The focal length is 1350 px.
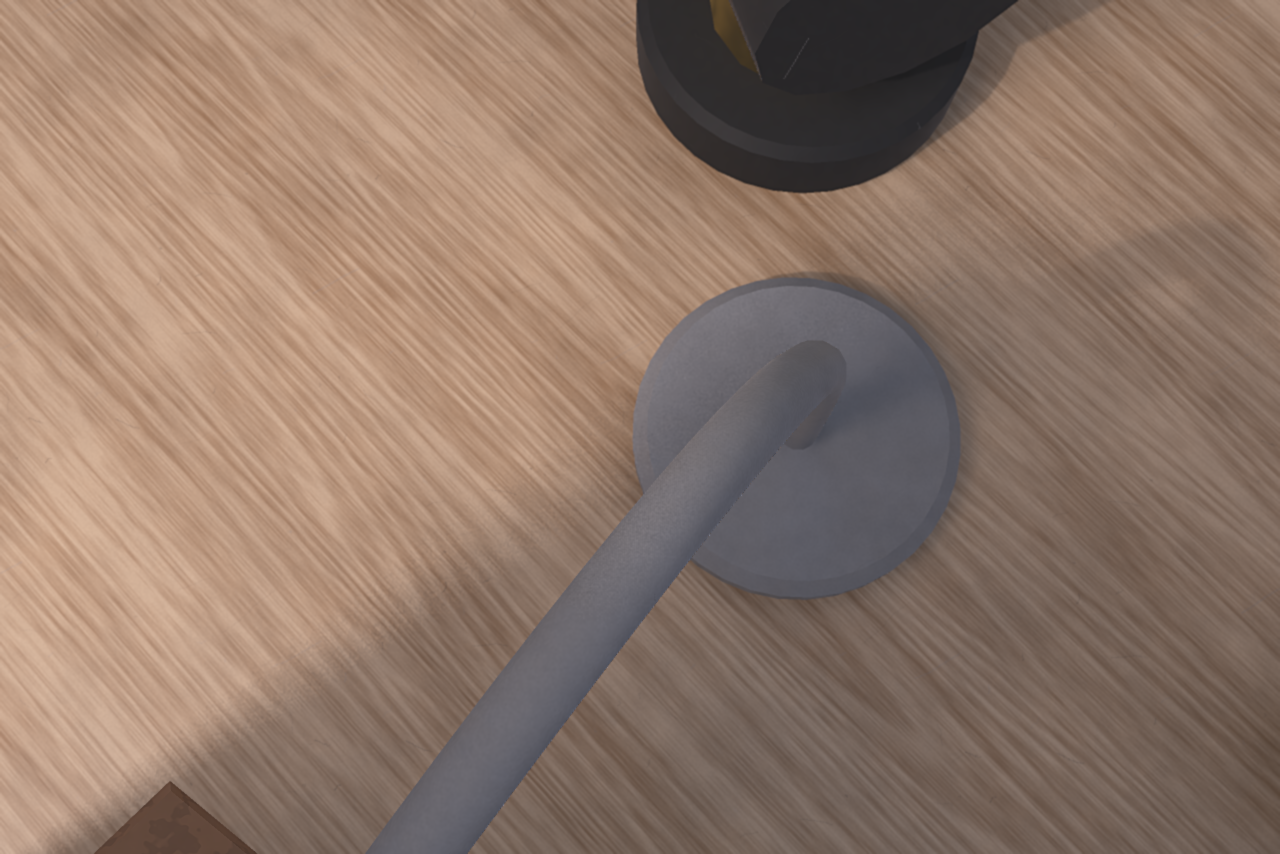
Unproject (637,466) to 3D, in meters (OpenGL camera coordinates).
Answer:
(-0.001, -0.014, -0.463)

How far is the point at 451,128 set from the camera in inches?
19.93

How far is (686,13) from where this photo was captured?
0.48m

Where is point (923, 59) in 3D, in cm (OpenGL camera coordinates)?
(9.2, 11.9, -43.8)

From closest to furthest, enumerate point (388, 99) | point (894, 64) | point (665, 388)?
point (894, 64) < point (665, 388) < point (388, 99)

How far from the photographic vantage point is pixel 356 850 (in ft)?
1.47

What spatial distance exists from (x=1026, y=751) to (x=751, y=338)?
0.17 m

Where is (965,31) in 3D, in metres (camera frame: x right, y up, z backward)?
(0.103, 0.126, -0.428)

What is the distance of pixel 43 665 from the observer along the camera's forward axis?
460mm

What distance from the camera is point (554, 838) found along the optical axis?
17.64 inches

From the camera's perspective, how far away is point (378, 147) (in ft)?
1.65

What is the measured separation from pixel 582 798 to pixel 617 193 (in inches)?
8.55

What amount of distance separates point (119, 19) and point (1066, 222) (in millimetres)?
366

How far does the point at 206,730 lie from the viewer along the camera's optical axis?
0.46 meters

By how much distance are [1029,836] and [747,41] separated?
0.27 m

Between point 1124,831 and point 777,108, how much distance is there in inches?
10.71

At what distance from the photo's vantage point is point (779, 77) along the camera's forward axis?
0.41 metres

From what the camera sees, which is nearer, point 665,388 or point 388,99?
point 665,388

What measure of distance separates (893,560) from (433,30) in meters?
0.26

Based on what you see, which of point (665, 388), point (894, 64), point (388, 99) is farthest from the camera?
point (388, 99)

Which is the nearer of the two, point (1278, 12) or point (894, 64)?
point (894, 64)

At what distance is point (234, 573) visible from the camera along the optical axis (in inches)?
18.41
